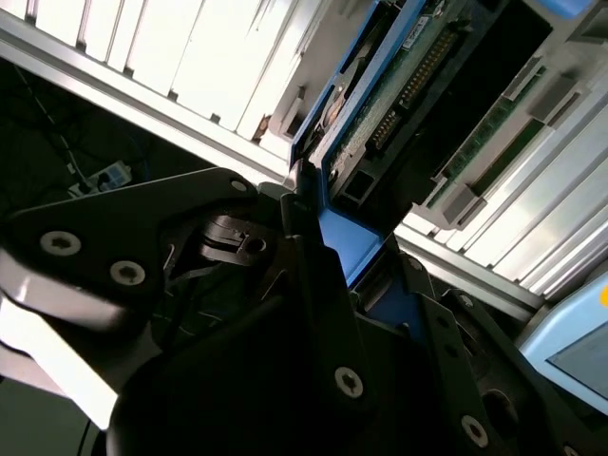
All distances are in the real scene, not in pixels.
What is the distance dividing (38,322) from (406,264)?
0.099m

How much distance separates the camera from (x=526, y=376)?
0.316 ft

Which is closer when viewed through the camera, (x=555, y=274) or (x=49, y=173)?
(x=555, y=274)

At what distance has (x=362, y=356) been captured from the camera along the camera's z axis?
72 millimetres

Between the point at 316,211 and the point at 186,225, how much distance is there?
4.8 centimetres

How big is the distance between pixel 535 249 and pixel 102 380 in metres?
0.425

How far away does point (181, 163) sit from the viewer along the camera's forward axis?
48.49 inches

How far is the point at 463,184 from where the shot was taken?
1.127 feet

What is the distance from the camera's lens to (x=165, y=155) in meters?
1.218

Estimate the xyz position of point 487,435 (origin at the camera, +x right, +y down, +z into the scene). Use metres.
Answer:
(0.034, 0.039, 0.069)

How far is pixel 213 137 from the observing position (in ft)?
1.109

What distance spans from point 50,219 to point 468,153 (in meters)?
0.310

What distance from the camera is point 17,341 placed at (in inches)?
2.73

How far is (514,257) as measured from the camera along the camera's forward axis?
39.2 centimetres

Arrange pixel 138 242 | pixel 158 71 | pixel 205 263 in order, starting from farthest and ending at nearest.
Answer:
pixel 158 71, pixel 205 263, pixel 138 242

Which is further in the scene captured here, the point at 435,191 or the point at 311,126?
the point at 435,191

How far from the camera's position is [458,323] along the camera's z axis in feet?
0.375

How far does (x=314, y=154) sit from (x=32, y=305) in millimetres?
136

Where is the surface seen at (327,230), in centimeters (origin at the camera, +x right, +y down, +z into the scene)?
(0.8, 0.1, 12.8)

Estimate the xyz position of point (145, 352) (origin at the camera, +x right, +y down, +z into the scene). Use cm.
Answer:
(-2.8, 2.3, 6.8)

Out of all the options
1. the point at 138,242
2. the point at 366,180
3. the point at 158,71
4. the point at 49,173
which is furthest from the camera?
the point at 49,173

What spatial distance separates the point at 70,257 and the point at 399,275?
9.0 centimetres
